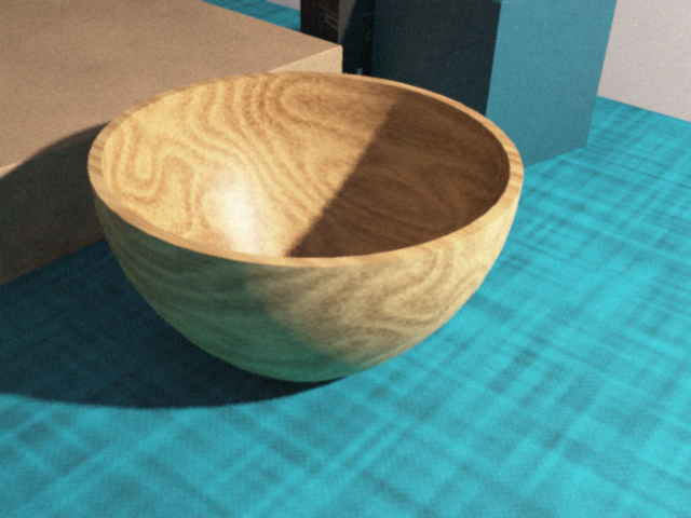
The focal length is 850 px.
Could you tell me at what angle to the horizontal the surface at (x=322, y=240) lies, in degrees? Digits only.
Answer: 46
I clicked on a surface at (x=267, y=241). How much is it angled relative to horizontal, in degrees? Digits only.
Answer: 47
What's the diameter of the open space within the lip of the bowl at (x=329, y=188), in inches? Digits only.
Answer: 4.8
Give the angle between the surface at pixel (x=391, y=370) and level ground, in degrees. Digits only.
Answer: 0
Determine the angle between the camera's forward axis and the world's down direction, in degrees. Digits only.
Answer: 57
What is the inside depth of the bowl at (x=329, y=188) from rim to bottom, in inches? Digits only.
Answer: 2.5
